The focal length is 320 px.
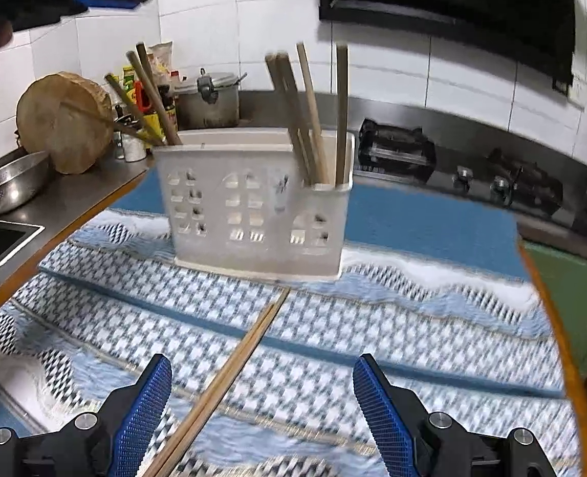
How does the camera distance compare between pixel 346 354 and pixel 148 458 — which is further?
pixel 346 354

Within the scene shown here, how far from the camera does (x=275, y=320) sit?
28.6 cm

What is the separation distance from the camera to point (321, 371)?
0.793 feet

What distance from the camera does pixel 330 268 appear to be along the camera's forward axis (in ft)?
1.080

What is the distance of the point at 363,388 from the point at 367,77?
1.074 meters

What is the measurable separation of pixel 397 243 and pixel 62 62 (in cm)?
103.7

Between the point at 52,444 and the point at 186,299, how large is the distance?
0.258 meters

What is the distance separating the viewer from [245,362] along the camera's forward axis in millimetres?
245

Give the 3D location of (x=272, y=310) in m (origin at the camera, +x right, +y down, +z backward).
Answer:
(-0.020, 0.068, -0.294)

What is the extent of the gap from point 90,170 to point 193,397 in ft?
2.558

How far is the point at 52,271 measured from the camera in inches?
13.08

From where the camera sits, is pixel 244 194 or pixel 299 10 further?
pixel 299 10

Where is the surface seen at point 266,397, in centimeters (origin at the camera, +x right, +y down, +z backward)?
(-1.9, 12.2, -22.0)

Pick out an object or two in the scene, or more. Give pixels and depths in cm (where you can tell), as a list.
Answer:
- patterned cloth [312,319]: 28.7 cm
- white holder [256,207]: 29.3 cm
- worktop [579,391]

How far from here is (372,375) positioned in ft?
0.318

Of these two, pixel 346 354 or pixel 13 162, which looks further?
pixel 13 162

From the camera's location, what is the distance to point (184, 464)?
6.58 inches

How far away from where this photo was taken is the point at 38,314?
27.4 cm
